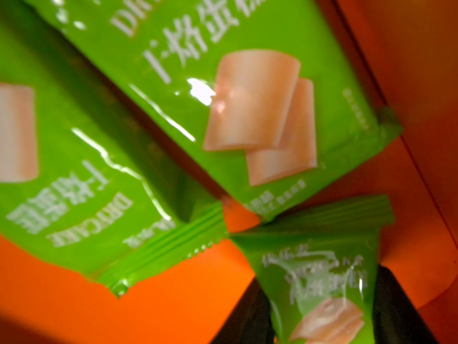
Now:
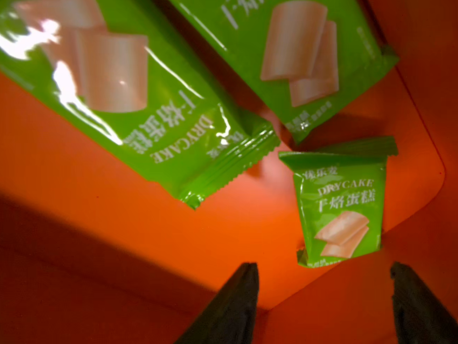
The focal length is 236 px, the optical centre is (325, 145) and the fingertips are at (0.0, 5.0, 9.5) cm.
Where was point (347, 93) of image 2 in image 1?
[328, 170]
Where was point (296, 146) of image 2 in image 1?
[256, 229]
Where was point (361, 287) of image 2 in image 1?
out of view
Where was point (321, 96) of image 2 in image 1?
[291, 174]
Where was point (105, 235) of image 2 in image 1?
[8, 312]
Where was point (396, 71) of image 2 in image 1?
[400, 140]
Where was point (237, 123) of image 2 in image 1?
[169, 205]
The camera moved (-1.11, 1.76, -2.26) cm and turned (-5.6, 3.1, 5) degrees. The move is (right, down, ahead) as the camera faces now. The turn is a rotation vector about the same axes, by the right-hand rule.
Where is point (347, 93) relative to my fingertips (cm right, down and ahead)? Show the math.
In image 1: (328, 170)
Lens distortion: small
Without the rotation = (328, 170) rotated by (5.6, -3.1, -5) degrees = (316, 147)
Parallax in y = 147 - 93 = 54 px
Pixels from centre = 147 - 145 = 2 px
Depth = (focal length × move down - pixels from centre × move ahead) / parallax = (236 × 1.76 - 2 × (-2.26)) / 54 = (415.36 - (-4.52)) / 54 = 419.88 / 54 = 7.8 cm
Right of the camera = (x - centre x) × depth / focal length = (347 - 325) × 7.8 / 236 = 0.7 cm
Down from the camera = (y - centre y) × depth / focal length = (93 - 145) × 7.8 / 236 = -1.7 cm
Offset = (right, down, depth) - fingertips = (0.7, -1.7, 7.8) - (0.0, 5.0, 9.5) = (0.7, -6.7, -1.7) cm
Would the fingertips close on that exact spot? no
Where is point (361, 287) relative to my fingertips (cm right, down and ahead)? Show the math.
In image 1: out of view, so can't triangulate
Depth by eye ≈ 13.2 cm
Right of the camera ≈ 2.0 cm
Down from the camera ≈ 7.4 cm
Offset = (right, down, depth) - fingertips = (2.0, 7.4, 13.2) - (0.0, 5.0, 9.5) = (2.0, 2.4, 3.7) cm
Would the fingertips close on that exact spot? no
